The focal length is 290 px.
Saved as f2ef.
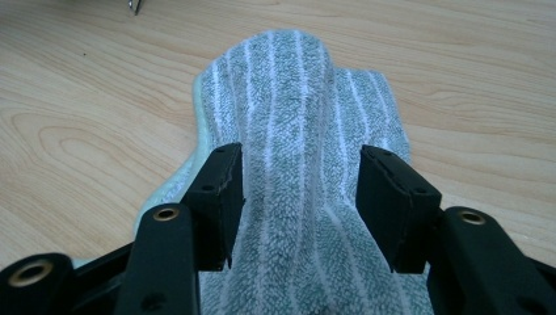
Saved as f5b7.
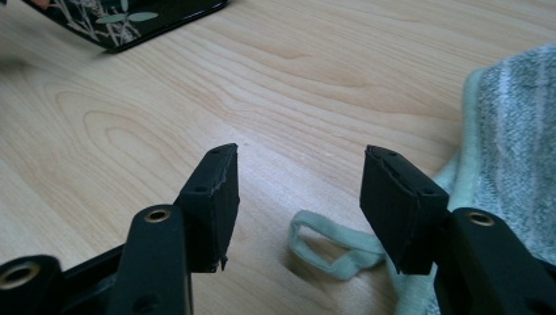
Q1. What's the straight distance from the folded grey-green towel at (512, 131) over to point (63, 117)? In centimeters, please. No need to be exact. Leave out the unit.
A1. 23

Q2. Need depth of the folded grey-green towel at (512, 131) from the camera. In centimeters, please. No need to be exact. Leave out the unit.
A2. 12

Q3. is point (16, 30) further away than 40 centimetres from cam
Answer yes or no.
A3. No

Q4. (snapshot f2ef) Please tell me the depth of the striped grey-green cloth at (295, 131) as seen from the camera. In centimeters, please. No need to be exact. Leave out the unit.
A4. 12

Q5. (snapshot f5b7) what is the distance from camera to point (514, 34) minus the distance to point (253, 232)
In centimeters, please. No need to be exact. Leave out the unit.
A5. 10

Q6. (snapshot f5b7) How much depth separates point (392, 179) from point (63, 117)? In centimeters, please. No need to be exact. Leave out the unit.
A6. 9

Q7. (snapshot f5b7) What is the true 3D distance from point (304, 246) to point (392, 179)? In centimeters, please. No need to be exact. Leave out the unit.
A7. 5

